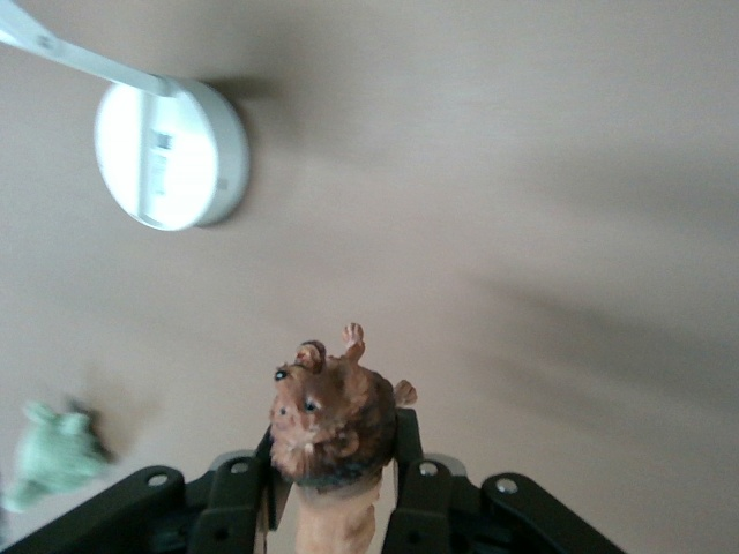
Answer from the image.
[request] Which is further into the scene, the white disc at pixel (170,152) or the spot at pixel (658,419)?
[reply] the white disc at pixel (170,152)
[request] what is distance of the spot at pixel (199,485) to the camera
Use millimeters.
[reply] 118 mm
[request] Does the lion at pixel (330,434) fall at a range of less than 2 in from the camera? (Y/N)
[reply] N
